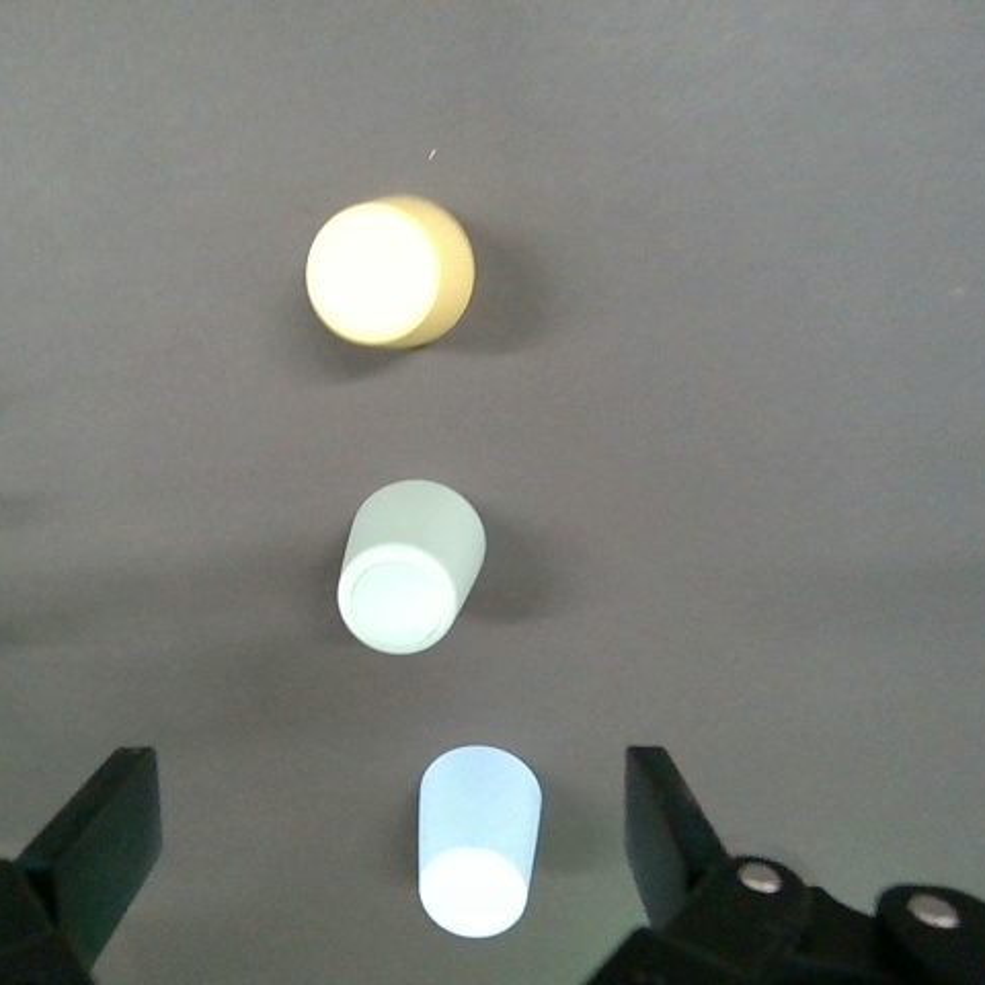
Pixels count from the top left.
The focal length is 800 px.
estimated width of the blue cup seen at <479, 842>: 2.6 inches
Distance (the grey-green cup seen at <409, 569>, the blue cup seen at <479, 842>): 6.4 inches
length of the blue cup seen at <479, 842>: 4.2 inches
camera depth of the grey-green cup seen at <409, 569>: 14.4 inches
